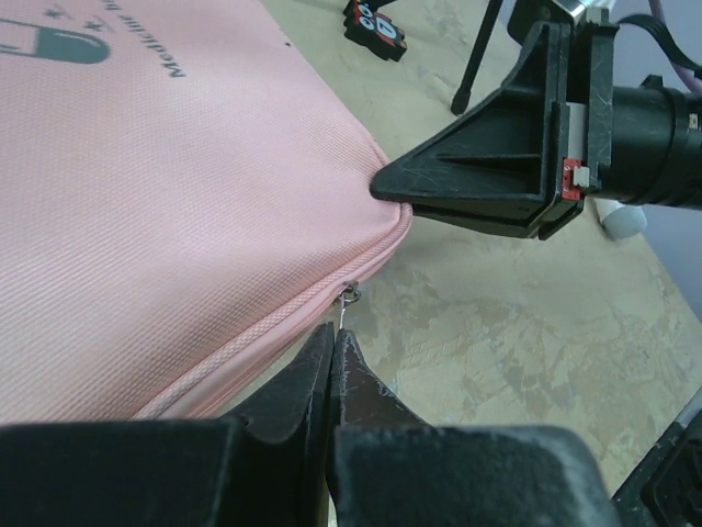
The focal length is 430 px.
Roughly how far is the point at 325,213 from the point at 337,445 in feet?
0.474

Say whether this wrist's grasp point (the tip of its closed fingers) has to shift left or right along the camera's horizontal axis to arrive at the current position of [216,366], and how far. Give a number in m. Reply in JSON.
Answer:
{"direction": "left", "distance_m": 0.032}

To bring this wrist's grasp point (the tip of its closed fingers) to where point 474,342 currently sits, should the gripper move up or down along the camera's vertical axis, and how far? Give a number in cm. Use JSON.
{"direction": "down", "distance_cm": 3.2}

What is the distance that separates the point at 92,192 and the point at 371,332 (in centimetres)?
19.0

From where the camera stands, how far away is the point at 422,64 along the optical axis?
0.502 m

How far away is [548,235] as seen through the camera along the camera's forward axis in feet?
0.756

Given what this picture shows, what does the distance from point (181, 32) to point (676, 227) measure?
2.238ft

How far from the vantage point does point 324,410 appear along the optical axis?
0.083m

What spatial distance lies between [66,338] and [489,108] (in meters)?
0.203

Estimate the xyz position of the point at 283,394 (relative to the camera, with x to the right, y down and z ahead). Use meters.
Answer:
(-0.015, 0.026, 0.088)

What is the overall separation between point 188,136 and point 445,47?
0.513 m

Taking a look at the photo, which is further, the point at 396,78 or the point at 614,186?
the point at 396,78

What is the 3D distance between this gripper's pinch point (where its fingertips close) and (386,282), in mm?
160

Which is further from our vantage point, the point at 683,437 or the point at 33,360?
the point at 683,437

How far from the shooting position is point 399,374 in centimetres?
27.3

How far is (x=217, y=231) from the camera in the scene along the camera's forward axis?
0.436 feet

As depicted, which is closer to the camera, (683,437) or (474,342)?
(474,342)

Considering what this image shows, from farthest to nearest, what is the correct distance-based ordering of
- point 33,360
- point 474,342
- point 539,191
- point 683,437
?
point 683,437 > point 474,342 > point 539,191 > point 33,360

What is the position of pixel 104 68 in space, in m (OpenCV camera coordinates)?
(-0.084, -0.066, 0.140)

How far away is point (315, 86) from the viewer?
207 mm

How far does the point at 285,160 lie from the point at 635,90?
17.1 cm

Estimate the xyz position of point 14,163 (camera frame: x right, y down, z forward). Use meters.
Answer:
(-0.090, -0.027, 0.111)

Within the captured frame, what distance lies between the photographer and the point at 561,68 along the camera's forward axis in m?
0.203

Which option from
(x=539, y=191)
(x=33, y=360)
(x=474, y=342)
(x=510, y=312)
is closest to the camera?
(x=33, y=360)

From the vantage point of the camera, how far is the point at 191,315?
0.118 m

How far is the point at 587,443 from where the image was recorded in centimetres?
33.9

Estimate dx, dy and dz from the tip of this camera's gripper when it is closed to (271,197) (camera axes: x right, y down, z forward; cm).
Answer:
(-2.3, -5.0, 0.7)
